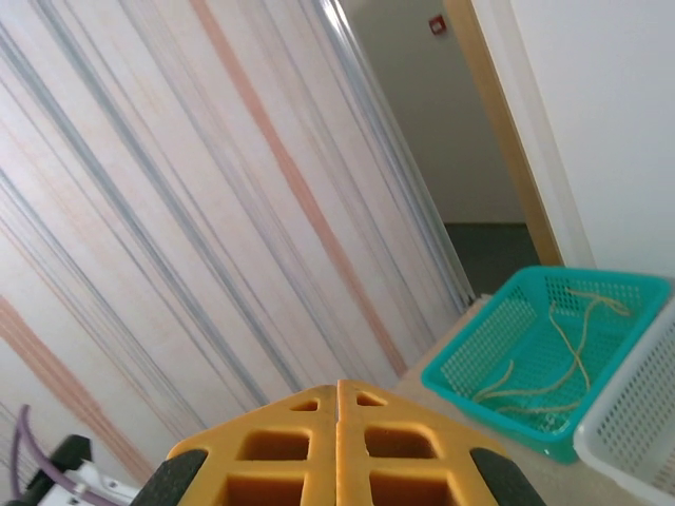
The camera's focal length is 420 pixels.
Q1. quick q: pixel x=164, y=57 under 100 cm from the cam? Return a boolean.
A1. true

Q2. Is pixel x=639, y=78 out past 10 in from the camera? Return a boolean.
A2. true

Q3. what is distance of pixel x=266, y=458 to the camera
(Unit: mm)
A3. 74 mm

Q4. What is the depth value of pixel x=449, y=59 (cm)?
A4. 250.9 cm

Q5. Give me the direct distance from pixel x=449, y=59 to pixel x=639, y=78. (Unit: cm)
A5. 215.6 cm

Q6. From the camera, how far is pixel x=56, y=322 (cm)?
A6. 64.6 cm

